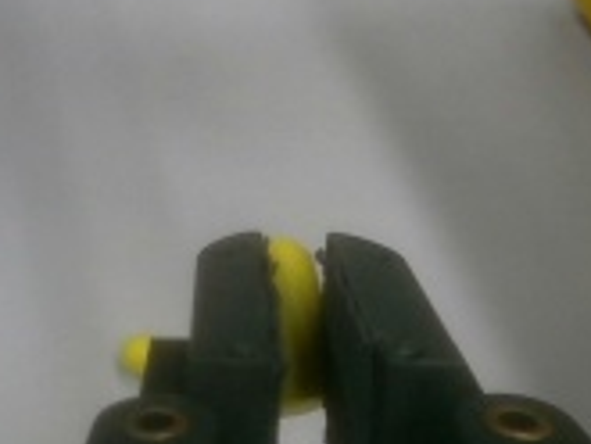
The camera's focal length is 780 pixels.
quick q: pixel (274, 202) farther from cam than pixel (374, 44)? no
Which is the closer of the two, pixel (521, 442) or pixel (274, 123)? pixel (521, 442)
Pixel (531, 263) is how far from the camera (cm)? Number only. 23.4
30 cm: is pixel (531, 248) farther than that from the camera? no
Find the distance between pixel (30, 55) and the camera. (Unit: cm) Number only. 26.0
